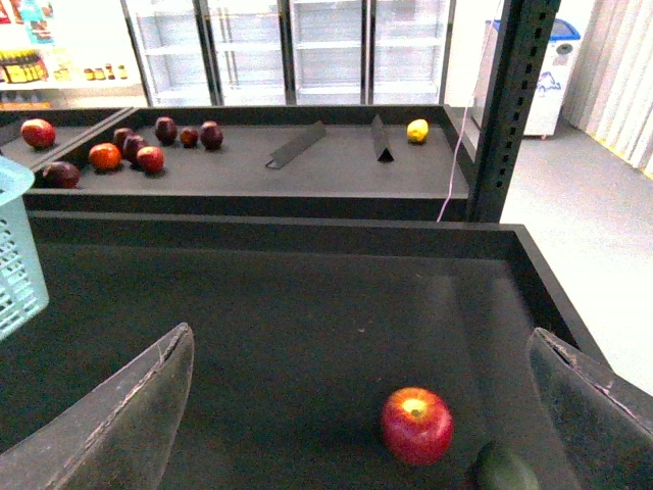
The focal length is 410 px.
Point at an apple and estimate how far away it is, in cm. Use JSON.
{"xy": [417, 425], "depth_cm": 44.4}
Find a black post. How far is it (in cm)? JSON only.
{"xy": [515, 102], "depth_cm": 65.4}
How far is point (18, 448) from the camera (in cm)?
6.1
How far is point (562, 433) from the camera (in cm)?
8.8
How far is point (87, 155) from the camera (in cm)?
128.9
